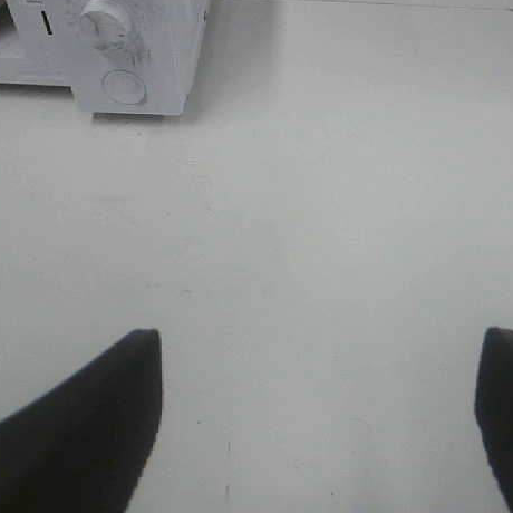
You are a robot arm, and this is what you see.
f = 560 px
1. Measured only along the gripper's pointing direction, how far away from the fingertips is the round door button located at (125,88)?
15.5 inches more.
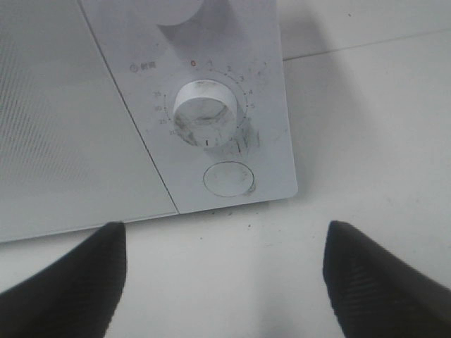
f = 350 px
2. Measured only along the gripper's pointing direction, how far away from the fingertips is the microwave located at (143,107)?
4.1 inches more.
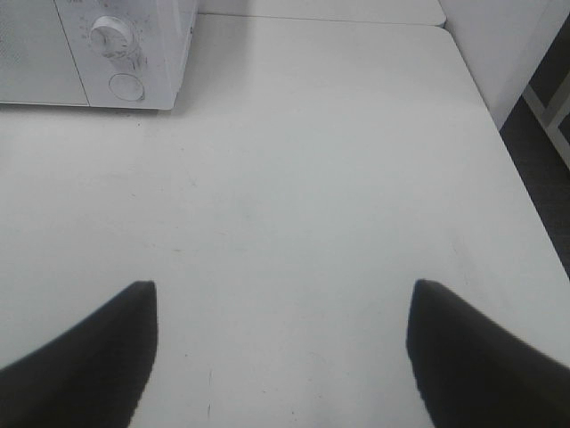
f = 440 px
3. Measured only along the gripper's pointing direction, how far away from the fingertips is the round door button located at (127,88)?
15.5 inches more.
